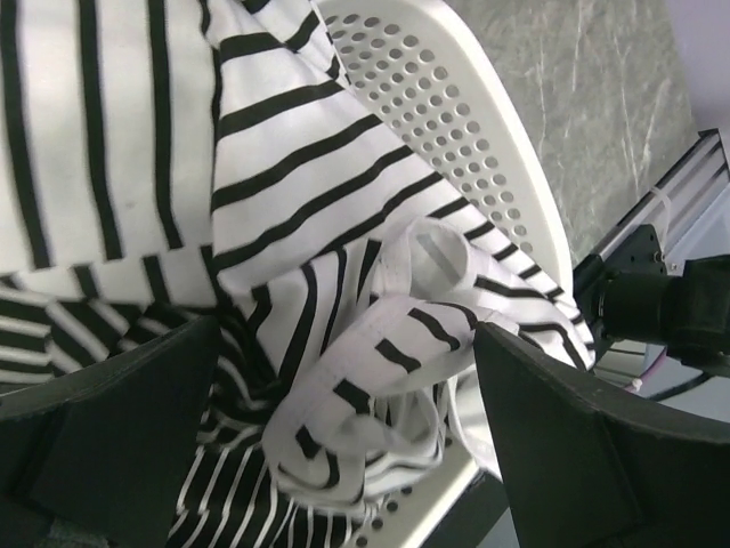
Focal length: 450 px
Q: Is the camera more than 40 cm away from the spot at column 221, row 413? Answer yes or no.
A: No
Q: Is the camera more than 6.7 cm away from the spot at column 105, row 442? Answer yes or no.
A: Yes
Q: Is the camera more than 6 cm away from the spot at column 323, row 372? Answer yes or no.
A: Yes
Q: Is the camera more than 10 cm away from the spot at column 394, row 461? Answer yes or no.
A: Yes
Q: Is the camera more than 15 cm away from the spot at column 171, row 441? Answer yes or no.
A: No
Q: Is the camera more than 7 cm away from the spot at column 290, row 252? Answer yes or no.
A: Yes
